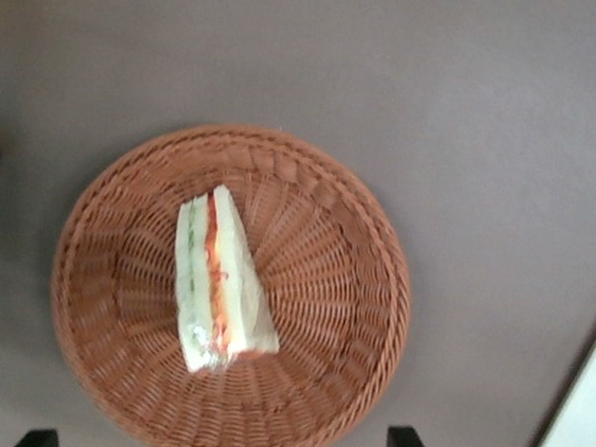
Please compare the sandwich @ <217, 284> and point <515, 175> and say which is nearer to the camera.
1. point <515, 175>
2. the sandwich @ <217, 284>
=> 2
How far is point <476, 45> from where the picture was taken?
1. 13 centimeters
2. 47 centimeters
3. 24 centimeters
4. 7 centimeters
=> 2
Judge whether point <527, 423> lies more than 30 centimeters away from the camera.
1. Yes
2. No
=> 1
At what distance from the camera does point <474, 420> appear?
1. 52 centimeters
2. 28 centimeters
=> 1
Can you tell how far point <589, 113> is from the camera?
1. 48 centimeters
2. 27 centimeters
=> 1
